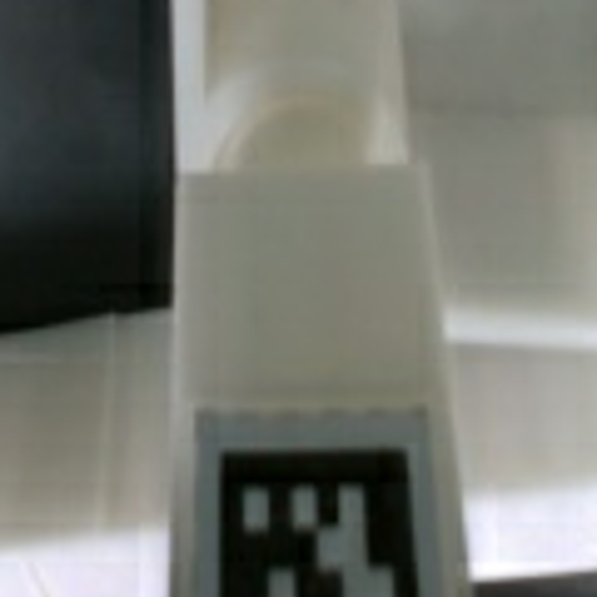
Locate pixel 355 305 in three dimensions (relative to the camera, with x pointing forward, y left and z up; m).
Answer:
(0.079, -0.006, 0.000)

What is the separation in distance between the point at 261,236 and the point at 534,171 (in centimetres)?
7.5

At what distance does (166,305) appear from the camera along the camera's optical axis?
17.0 centimetres

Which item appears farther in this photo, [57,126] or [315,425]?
[57,126]

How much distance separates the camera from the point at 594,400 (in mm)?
153

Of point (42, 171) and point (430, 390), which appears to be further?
point (42, 171)

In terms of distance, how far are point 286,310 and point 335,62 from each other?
32 millimetres

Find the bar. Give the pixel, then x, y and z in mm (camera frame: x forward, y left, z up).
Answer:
(310, 375), at (77, -1, -4)

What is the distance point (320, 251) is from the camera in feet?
0.266

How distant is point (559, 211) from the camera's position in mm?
138

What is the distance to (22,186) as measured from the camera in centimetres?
15.3

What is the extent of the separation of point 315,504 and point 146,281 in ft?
0.328

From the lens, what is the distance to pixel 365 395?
76 mm

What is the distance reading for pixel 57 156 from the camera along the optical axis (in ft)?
0.488

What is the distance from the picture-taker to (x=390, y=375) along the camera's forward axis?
0.252ft

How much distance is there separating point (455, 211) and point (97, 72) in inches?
2.58

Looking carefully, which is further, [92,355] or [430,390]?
[92,355]

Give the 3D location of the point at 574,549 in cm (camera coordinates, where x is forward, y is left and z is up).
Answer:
(15.9, -5.4, -2.8)
